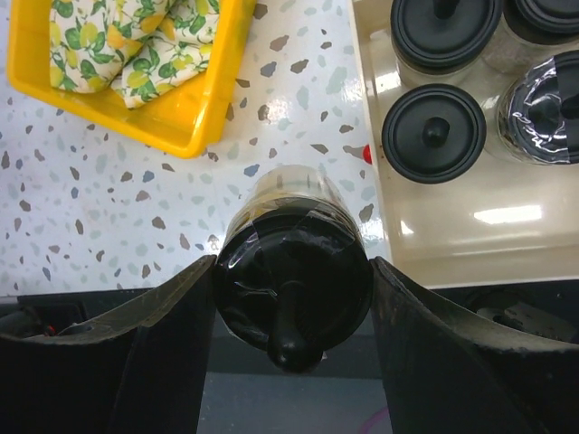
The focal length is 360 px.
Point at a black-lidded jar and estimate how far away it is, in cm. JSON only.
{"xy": [439, 35], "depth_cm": 20.5}
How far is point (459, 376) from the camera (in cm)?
6.7
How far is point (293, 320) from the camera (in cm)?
10.6
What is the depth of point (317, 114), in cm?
34.9
